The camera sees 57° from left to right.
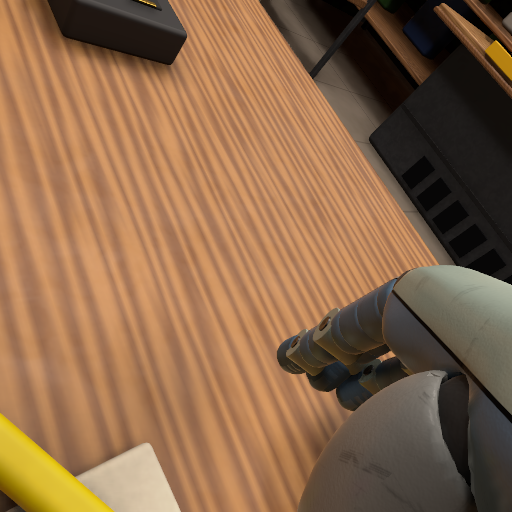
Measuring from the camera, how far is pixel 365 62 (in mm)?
4490

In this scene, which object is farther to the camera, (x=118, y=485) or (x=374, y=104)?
(x=374, y=104)

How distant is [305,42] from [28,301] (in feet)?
12.875

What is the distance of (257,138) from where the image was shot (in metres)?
0.567

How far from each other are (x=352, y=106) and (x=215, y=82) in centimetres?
317.2

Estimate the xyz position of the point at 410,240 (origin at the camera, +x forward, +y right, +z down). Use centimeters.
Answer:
(65.5, 21.6, -2.2)

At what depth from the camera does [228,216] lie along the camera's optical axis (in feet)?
1.462

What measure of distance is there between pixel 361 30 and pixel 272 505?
568.3cm

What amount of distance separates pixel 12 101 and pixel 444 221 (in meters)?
2.889

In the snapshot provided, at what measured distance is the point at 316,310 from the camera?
1.447 ft

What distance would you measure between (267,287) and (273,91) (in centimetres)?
37.0

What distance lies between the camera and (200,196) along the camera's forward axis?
1.438ft

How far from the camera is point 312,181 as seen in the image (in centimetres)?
58.6

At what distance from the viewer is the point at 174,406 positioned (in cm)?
29.9

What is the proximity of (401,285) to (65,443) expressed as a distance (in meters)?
0.216

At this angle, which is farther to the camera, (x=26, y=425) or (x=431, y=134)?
(x=431, y=134)

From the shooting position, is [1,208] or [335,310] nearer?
[335,310]

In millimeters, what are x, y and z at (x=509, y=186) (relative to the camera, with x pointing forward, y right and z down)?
(2654, 1440, -395)

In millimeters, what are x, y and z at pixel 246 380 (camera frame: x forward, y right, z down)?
(345, -7, 92)

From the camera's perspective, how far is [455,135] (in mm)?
2847

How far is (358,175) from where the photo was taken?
67.9 centimetres

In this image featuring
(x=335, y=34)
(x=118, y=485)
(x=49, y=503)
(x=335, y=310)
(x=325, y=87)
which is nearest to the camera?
(x=335, y=310)

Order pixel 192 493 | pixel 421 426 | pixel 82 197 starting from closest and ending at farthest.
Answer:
pixel 421 426 < pixel 192 493 < pixel 82 197
